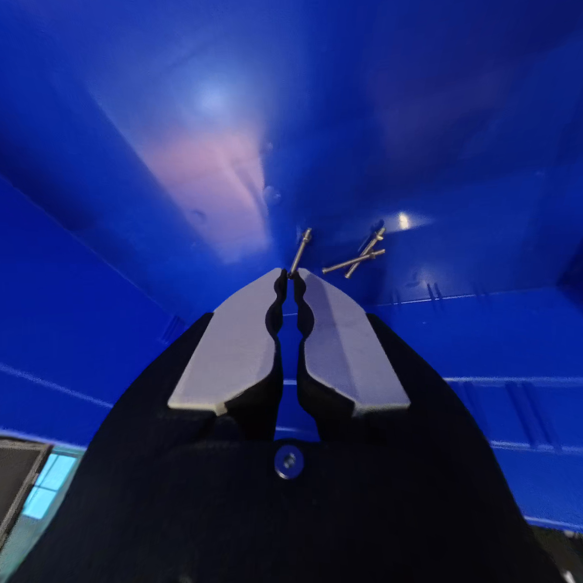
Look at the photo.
Compare the depth of the spot at 288,414 and the spot at 429,242. Which is farther?
The spot at 288,414
The spot at 576,420 closer than 20 cm to the lens? Return a boolean.
True
Need the camera-distance difference: the spot at 463,174 minus the spot at 504,577.
Roughly 6.0 cm
Tell me the depth offset from the spot at 471,342 to the spot at 47,487.
Roughly 389.3 cm
distance the spot at 471,342 and the spot at 429,242
Roughly 6.0 cm
